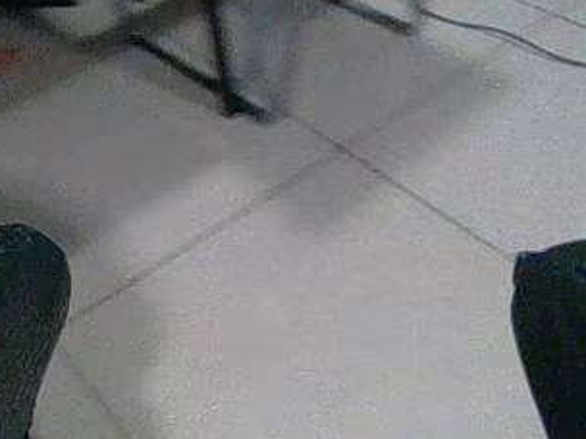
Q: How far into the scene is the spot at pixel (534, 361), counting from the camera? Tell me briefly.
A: In this image, the depth of the spot at pixel (534, 361) is roughly 97 millimeters.
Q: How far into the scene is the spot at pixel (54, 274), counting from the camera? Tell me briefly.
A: In this image, the depth of the spot at pixel (54, 274) is roughly 93 millimeters.
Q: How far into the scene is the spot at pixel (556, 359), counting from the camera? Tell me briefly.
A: In this image, the depth of the spot at pixel (556, 359) is roughly 91 millimeters.
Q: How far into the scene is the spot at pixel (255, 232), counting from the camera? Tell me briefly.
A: In this image, the depth of the spot at pixel (255, 232) is roughly 1144 millimeters.
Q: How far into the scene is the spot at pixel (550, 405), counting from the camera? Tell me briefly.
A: In this image, the depth of the spot at pixel (550, 405) is roughly 92 millimeters.
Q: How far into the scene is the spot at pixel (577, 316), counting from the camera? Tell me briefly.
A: In this image, the depth of the spot at pixel (577, 316) is roughly 87 millimeters.
